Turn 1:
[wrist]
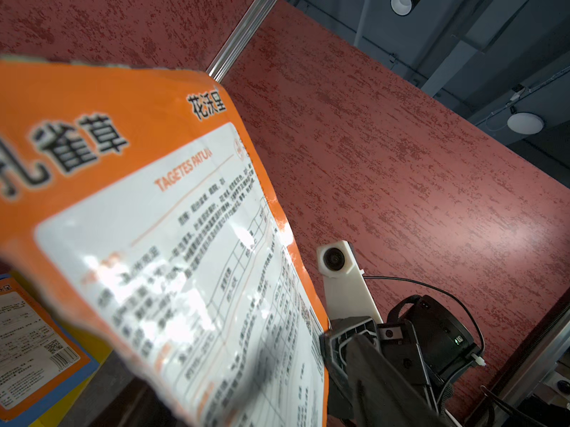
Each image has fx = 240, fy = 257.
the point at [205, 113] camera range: 3.7 inches
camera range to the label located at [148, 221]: 2.2 inches
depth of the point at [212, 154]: 3.6 inches
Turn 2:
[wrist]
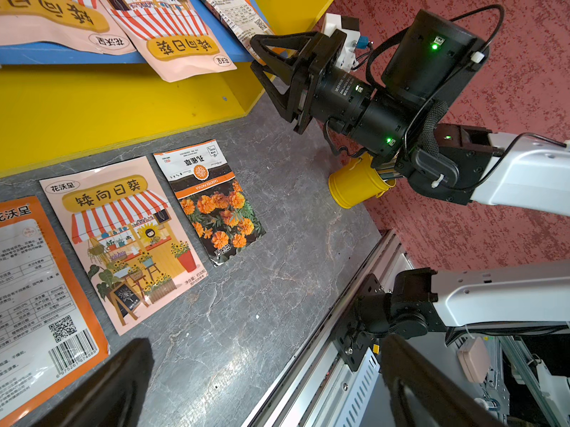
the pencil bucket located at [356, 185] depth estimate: 21.6 inches
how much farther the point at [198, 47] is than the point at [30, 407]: 2.7 inches
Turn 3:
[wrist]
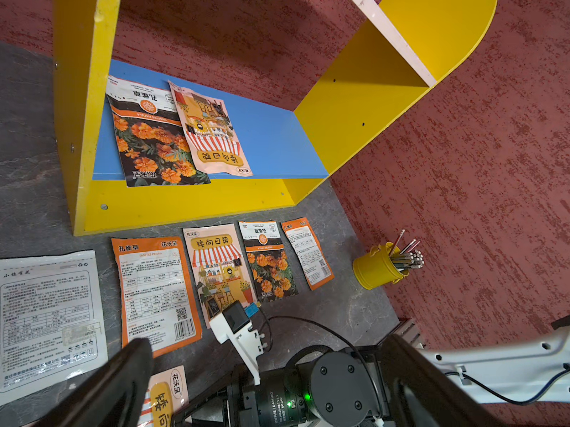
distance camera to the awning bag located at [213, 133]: 15.6 inches
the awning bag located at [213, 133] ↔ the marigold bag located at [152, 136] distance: 4.1 inches
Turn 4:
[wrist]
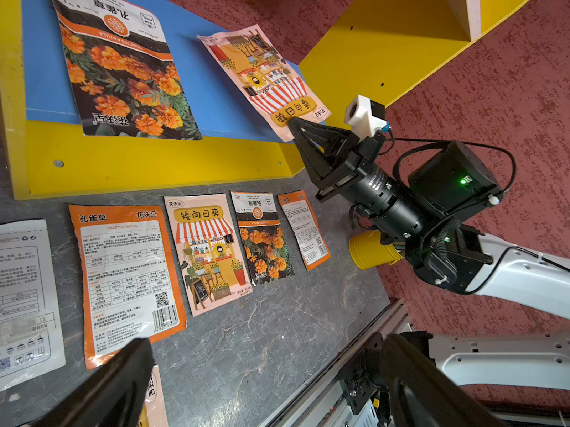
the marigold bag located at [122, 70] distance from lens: 8.8 inches
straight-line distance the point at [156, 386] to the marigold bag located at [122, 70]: 12.7 inches
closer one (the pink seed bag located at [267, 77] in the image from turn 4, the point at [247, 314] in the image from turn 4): the pink seed bag located at [267, 77] in the image from turn 4
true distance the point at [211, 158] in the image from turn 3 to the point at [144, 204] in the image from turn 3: 6.0 inches
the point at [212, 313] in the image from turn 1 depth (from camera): 3.0 inches
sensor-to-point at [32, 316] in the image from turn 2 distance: 7.7 inches
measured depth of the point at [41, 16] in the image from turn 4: 7.4 inches
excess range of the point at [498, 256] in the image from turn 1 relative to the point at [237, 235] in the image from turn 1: 20.7 inches
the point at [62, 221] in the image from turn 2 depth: 9.1 inches
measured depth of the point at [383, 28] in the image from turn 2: 22.9 inches
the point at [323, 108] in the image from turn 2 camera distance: 11.0 inches
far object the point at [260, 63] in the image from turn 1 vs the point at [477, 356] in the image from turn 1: the point at [260, 63] in the image from turn 1
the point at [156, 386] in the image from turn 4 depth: 10.5 inches
